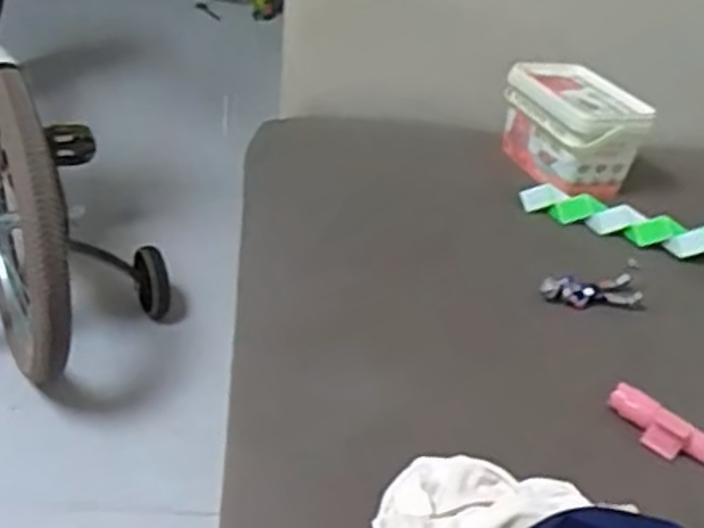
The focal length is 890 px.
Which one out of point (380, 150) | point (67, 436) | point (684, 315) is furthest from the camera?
point (67, 436)

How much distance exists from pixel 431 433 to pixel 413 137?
52.7 cm

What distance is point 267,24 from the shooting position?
260.5 centimetres

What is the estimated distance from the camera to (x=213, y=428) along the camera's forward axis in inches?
47.31

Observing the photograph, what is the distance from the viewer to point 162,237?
1.676m

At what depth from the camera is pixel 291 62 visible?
4.334 ft

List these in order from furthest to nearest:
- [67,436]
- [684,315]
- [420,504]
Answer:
[67,436], [684,315], [420,504]

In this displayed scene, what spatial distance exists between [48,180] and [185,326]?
371 mm

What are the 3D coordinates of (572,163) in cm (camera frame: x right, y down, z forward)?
(25.8, -11.8, 104.6)

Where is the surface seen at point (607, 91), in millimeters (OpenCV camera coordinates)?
(310, -209, 1086)

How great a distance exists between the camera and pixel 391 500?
2.053 ft

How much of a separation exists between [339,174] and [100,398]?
0.520m

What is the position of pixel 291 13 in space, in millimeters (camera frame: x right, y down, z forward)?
(-86, -354, 1251)

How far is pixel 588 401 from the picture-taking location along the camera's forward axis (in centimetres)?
78.8

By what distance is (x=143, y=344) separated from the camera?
1380mm

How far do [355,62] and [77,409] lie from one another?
2.149ft

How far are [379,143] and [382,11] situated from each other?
0.269 meters

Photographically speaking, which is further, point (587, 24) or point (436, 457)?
point (587, 24)

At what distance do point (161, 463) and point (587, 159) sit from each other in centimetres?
67.0

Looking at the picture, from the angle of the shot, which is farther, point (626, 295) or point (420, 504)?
point (626, 295)

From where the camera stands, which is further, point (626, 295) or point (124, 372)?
point (124, 372)

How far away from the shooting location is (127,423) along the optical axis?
1.243m

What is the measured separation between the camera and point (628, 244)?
0.978m
